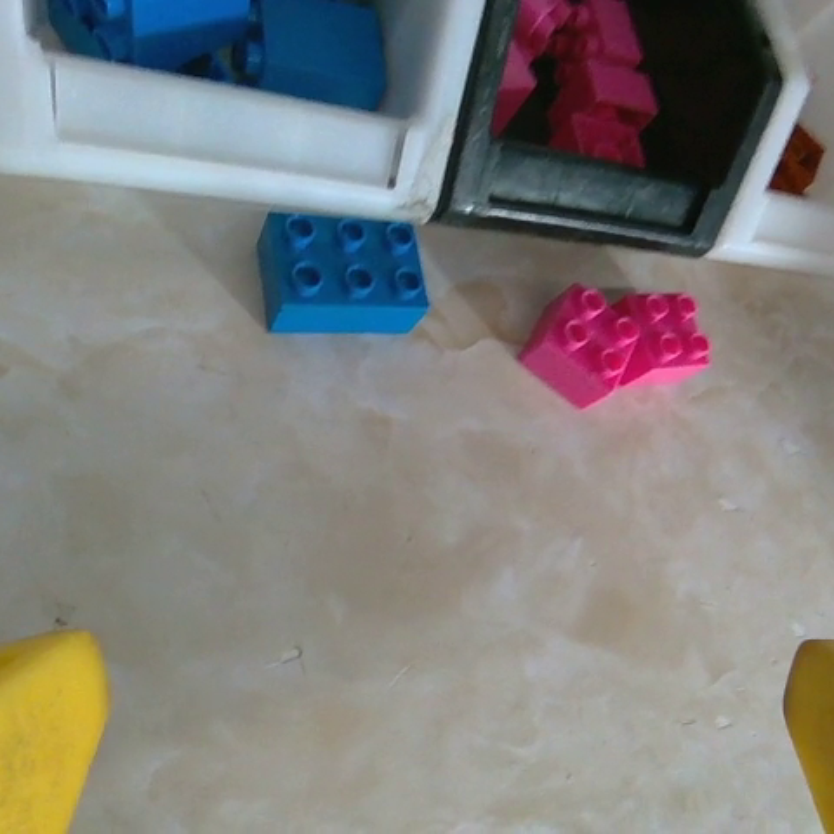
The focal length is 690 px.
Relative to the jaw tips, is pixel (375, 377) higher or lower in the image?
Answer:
higher
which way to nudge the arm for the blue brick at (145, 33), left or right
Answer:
left
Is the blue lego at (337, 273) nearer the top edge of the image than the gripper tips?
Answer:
yes
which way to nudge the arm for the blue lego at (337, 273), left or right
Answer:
left
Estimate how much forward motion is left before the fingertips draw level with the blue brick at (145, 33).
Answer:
about 13.6 centimetres
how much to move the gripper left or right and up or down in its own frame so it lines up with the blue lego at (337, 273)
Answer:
3.2 centimetres to the left; 2.2 centimetres up
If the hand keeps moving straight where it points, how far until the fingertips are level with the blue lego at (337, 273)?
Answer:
about 13.4 centimetres
